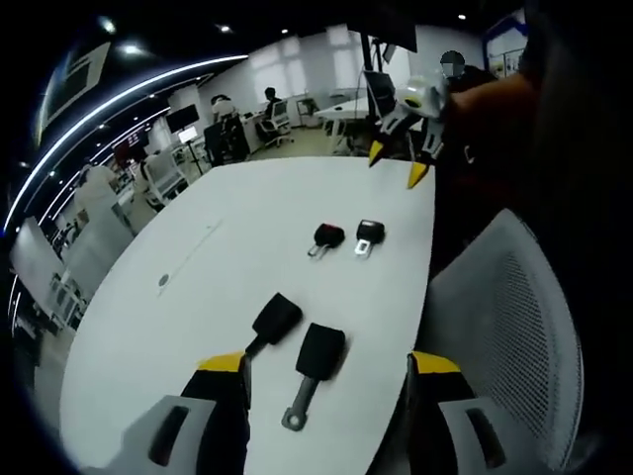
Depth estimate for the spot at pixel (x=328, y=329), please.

0.266 m

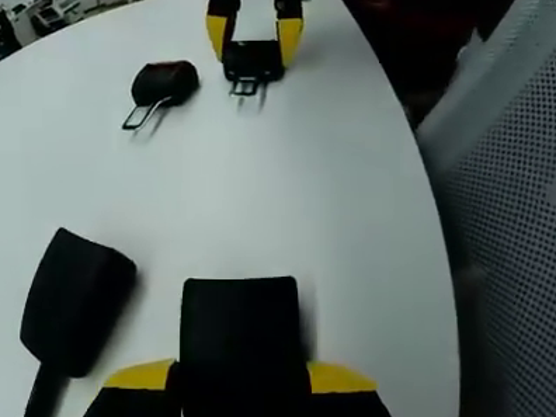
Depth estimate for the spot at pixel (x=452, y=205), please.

0.182 m

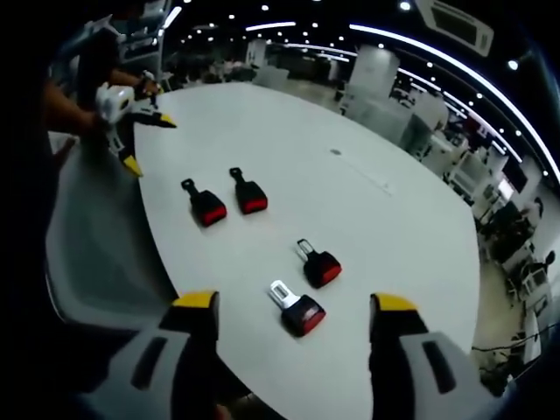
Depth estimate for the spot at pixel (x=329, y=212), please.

0.393 m

